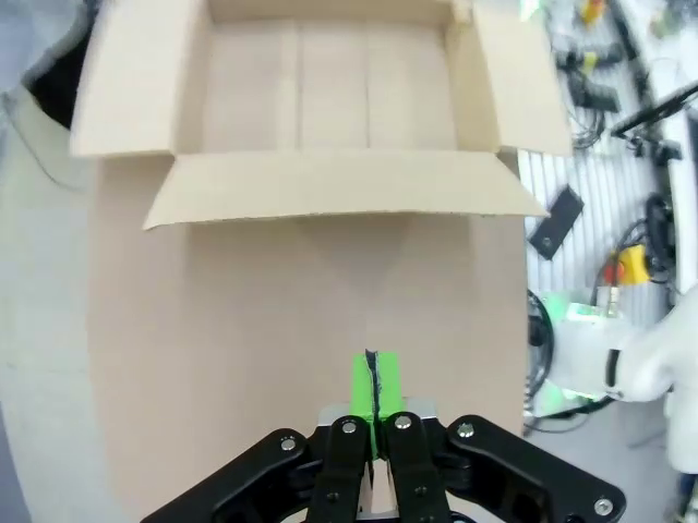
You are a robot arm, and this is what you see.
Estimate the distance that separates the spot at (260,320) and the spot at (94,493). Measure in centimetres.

It comes to 141.4 centimetres.

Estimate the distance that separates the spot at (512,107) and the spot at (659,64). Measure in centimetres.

It comes to 71.3 centimetres.

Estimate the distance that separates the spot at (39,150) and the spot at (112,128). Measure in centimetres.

It comes to 139.3 centimetres.

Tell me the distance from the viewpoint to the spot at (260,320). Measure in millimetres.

I'd say 467 millimetres.

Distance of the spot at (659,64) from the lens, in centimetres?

Approximately 66.3 centimetres.

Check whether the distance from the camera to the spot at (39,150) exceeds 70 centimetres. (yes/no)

Yes

